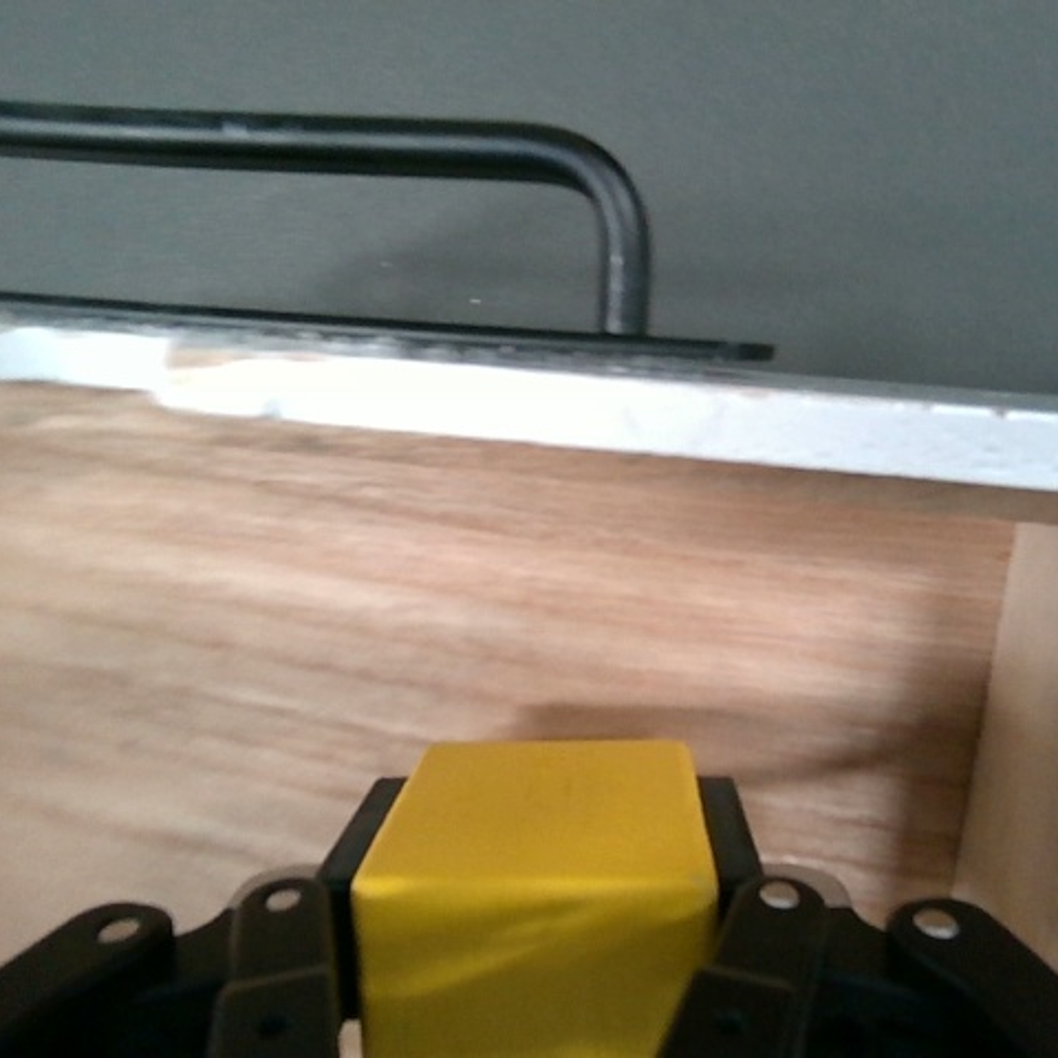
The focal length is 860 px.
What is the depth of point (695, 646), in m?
0.168
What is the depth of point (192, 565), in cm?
17.6
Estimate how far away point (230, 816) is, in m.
0.190
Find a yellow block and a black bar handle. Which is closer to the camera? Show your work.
Yellow block: pixel (534, 891), depth ≈ 10.8 cm
Black bar handle: pixel (514, 153), depth ≈ 13.3 cm
Compare the depths: 10.8 < 13.3
Closer: yellow block
